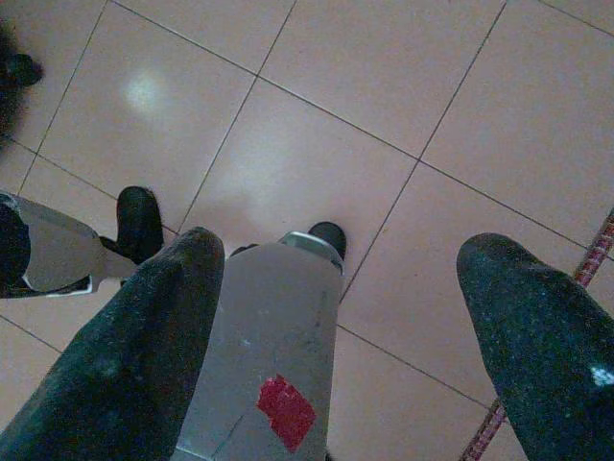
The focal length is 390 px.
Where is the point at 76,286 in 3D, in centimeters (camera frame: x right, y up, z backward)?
(-26.8, -7.2, -44.6)

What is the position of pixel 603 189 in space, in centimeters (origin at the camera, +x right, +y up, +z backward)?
(44.7, 5.3, -58.0)

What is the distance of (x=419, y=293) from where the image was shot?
24.56 inches

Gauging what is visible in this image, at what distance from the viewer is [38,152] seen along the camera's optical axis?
0.684 meters

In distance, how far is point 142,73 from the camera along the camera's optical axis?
2.109 feet

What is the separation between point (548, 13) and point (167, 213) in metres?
0.670

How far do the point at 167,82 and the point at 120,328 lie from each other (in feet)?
2.178

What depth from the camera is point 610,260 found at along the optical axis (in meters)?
0.585

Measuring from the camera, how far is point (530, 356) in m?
0.071

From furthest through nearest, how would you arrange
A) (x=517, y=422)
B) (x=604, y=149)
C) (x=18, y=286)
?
(x=604, y=149), (x=18, y=286), (x=517, y=422)

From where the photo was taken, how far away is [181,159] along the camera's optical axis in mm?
652

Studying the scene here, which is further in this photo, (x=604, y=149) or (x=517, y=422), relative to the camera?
(x=604, y=149)

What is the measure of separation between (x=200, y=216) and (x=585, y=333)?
2.093 feet

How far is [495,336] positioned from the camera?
8.2cm

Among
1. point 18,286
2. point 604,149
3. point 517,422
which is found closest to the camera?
point 517,422

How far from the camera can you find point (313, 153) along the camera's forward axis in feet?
2.062

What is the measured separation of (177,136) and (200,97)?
0.077m

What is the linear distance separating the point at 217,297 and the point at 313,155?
0.545 meters

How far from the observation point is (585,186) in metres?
0.583

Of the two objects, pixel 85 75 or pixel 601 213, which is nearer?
pixel 601 213

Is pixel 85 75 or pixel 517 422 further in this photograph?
pixel 85 75

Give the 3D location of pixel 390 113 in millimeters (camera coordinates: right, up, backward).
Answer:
(131, 174, -606)

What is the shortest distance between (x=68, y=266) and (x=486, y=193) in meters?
0.579
